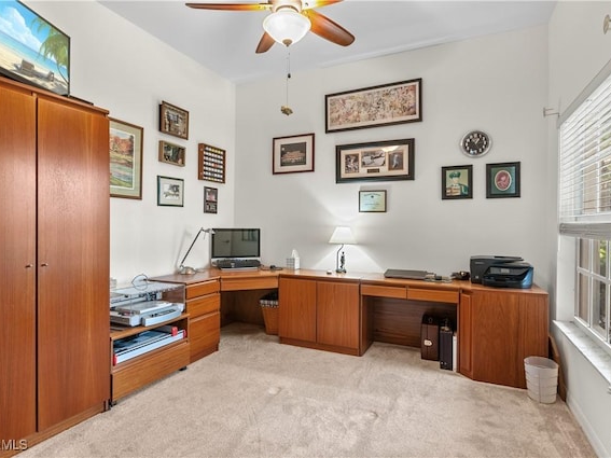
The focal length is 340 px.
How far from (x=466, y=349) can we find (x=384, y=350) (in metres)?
0.82

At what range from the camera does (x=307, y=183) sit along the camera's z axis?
4.08m

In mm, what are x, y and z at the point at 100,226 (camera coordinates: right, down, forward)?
(-1322, -14, 2184)

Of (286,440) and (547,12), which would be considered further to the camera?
(547,12)

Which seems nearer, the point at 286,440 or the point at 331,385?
the point at 286,440

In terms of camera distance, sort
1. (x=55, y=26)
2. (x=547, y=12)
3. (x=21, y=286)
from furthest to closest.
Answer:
(x=547, y=12) → (x=55, y=26) → (x=21, y=286)

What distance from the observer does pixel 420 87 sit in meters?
3.53

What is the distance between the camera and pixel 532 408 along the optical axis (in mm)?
2318

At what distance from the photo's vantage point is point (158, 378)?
262 cm

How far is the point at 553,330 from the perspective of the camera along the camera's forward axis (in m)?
2.78

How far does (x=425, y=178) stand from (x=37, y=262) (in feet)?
10.7

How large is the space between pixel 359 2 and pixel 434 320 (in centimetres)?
286

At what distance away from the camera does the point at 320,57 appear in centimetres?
374

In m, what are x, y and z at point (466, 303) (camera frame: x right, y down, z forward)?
(1.31, 0.61, 2.82)

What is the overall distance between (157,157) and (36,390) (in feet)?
7.31

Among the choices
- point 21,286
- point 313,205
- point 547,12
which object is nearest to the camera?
point 21,286

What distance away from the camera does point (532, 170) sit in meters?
3.14

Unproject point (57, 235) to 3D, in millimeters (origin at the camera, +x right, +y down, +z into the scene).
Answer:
(-1430, 37, 1946)

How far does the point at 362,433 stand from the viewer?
2.02 metres

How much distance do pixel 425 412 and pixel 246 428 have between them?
1.16 metres

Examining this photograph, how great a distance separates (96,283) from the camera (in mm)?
2158

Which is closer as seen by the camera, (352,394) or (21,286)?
(21,286)

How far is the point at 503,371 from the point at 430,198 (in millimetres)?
1654
